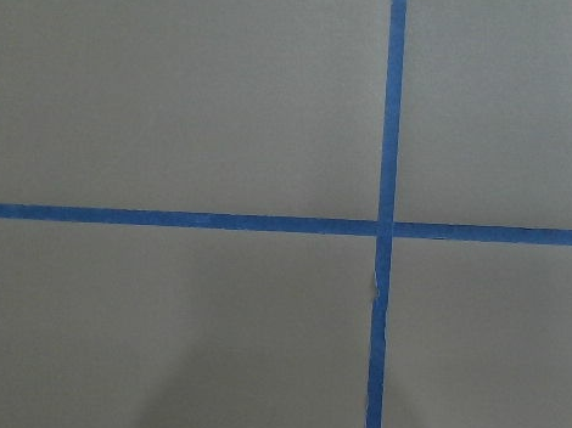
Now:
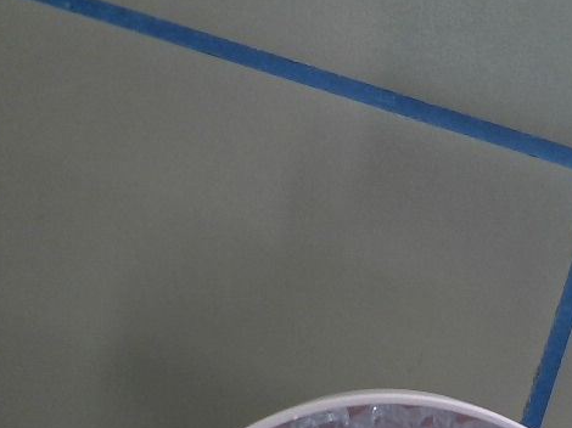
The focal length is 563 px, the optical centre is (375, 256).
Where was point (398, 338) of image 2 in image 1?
[253, 399]
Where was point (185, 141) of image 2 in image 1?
[64, 289]
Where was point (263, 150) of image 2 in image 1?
[121, 281]
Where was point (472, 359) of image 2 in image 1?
[314, 401]
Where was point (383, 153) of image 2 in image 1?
[209, 260]
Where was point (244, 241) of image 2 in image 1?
[121, 353]
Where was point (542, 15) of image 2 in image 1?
[302, 127]
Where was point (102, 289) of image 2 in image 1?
[28, 415]
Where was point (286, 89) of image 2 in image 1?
[128, 231]
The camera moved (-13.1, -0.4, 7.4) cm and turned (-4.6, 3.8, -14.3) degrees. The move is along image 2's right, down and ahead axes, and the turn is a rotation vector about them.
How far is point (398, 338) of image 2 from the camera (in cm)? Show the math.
Same point in image 1: (253, 399)
Lens distortion: small
With the camera's turn undone = (253, 399) rotated by (4.6, -3.8, 14.3) degrees = (189, 315)
Shift in x = 189 − 398 = -209 px
Pixels from centre = 189 − 375 = -186 px
Depth = (focal length × move right − pixels from centre × move ahead) / shift = (563 × (-13.1) − (-186) × 7.4) / (-209) = (-7375.3 − (-1376.4)) / (-209) = -5998.9 / (-209) = 28.7 cm
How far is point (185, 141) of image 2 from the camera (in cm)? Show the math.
Same point in image 1: (64, 289)
Lens distortion: small
With the camera's turn undone = (64, 289) rotated by (4.6, -3.8, 14.3) degrees = (20, 159)
Shift in x = 20 − 185 = -165 px
Pixels from centre = 20 − 375 = -355 px
Depth = (focal length × move right − pixels from centre × move ahead) / shift = (563 × (-13.1) − (-355) × 7.4) / (-165) = (-7375.3 − (-2627)) / (-165) = -4748.3 / (-165) = 28.8 cm
